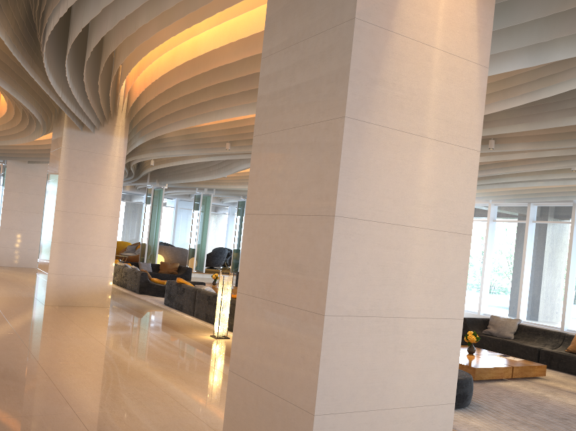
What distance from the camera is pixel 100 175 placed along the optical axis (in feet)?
40.7

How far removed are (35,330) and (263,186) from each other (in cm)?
609

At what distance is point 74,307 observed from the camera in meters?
12.0

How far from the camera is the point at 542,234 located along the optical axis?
1585 cm

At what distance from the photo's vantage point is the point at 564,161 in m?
10.0

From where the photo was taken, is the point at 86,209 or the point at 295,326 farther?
the point at 86,209

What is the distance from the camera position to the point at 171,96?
9649 millimetres

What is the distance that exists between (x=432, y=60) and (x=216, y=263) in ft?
79.9

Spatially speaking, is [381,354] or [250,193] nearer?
[381,354]

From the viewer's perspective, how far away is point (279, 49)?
4589 millimetres

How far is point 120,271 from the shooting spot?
16993 mm

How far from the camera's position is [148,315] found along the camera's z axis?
11859 mm

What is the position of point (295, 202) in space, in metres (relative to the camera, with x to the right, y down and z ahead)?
(0.05, -0.09, 4.13)

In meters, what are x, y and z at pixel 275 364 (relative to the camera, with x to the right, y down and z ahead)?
(-0.09, 1.04, 4.11)

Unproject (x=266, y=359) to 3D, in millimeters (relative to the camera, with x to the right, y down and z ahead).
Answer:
(-151, 1030, 4222)

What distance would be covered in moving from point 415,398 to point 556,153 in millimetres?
6564

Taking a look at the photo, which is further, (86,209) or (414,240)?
(86,209)

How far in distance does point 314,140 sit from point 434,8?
4.07ft

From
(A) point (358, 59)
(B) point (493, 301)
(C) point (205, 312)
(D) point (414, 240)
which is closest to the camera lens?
(A) point (358, 59)

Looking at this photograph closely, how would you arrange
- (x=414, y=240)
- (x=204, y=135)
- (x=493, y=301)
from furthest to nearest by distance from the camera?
(x=493, y=301) > (x=204, y=135) > (x=414, y=240)

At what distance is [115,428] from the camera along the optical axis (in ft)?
16.3

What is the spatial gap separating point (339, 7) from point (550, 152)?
21.7ft

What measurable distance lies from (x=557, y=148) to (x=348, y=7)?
6583 mm
